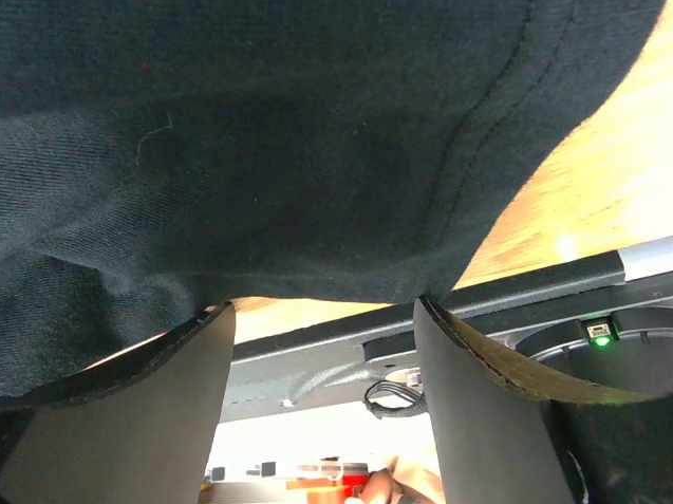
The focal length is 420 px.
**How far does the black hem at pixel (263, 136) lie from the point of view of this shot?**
85 mm.

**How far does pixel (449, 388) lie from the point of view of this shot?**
104 mm.

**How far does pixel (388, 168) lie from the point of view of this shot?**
94 mm.

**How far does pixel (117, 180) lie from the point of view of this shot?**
89 mm.

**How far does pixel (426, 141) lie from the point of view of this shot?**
88 mm.

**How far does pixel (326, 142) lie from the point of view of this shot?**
87 mm.

